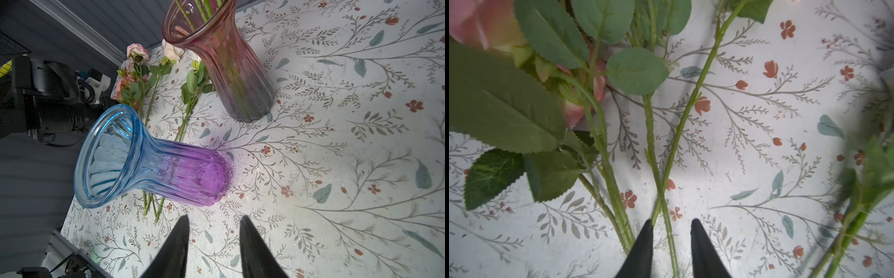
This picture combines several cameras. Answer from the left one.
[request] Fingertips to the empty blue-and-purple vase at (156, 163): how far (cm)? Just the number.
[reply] 12.0
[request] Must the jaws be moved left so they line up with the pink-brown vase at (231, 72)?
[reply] nope
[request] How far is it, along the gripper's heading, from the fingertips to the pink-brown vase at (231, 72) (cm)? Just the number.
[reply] 17.2
